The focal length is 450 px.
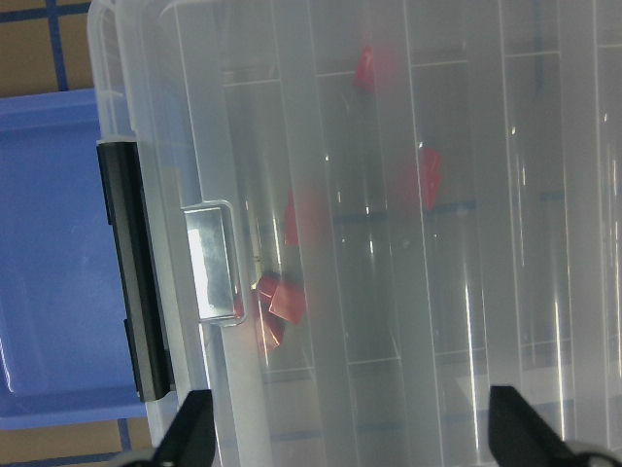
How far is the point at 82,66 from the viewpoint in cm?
44.4

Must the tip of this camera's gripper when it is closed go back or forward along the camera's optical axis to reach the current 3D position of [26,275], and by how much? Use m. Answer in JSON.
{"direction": "forward", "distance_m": 0.308}

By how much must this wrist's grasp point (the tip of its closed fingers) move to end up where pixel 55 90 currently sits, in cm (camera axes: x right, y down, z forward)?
(-26.8, -20.1, 28.5)

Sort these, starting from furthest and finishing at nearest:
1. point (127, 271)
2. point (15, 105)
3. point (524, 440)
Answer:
1. point (15, 105)
2. point (127, 271)
3. point (524, 440)

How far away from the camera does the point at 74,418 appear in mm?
469

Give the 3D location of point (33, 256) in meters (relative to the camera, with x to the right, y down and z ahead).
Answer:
(-0.290, 0.022, 0.466)

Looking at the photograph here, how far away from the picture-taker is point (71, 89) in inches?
17.55

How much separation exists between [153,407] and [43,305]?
25.4 centimetres

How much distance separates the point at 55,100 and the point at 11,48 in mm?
81

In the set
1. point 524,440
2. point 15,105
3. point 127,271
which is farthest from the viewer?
point 15,105

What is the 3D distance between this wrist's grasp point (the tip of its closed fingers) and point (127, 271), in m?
0.177

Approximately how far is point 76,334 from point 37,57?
0.283 m

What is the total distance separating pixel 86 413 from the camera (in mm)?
469

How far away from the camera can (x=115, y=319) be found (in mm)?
477

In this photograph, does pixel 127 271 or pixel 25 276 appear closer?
pixel 127 271

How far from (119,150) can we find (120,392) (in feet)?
1.035

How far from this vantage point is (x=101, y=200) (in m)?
0.462

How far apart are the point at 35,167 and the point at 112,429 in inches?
11.41

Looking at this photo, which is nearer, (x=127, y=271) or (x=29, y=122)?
(x=127, y=271)

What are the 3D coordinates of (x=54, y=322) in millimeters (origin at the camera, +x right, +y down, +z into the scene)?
(-273, 92, 475)

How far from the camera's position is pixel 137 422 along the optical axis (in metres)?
0.493

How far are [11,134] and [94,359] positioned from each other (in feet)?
0.806

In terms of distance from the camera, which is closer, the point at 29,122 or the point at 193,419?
the point at 193,419

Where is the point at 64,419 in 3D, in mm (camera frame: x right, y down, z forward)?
(-260, 193, 469)

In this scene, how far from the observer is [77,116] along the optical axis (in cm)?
43.9

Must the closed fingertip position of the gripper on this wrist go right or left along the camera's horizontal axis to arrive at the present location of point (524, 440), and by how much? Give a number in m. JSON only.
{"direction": "right", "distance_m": 0.043}

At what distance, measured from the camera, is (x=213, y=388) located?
0.380 m
